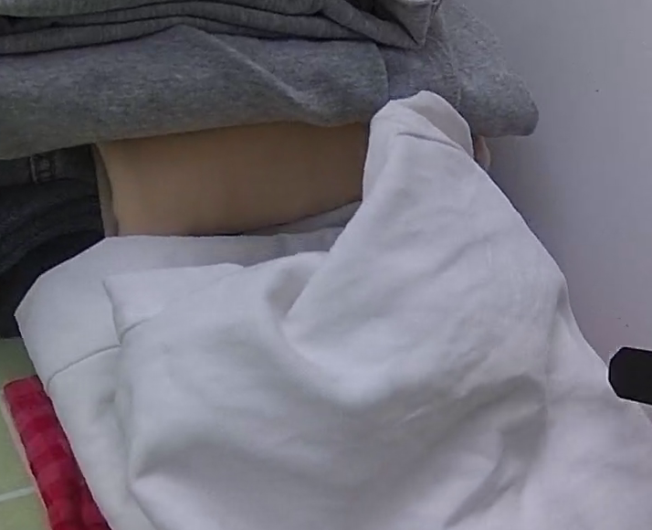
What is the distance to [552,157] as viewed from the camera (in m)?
0.385

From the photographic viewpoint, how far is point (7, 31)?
0.217 metres

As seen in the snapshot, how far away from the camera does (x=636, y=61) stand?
1.107 feet

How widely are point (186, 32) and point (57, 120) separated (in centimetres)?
5.7

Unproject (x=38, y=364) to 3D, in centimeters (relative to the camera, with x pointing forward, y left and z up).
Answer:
(23.1, 10.4, -3.4)

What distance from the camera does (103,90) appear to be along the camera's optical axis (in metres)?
0.234

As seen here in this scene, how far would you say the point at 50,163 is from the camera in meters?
0.266

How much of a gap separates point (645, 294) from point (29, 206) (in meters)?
0.311

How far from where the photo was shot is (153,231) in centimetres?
27.3

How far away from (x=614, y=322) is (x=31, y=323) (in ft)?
0.990

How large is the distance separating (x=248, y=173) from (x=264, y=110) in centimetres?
4.0

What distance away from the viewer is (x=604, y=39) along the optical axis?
0.349 metres

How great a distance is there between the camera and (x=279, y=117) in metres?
0.271

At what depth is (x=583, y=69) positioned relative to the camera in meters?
0.363

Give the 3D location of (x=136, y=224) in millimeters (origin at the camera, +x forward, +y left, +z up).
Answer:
(269, 75, 18)

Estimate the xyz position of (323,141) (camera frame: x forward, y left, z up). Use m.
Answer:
(0.310, 0.000, 0.057)

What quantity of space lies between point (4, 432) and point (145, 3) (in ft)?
0.574
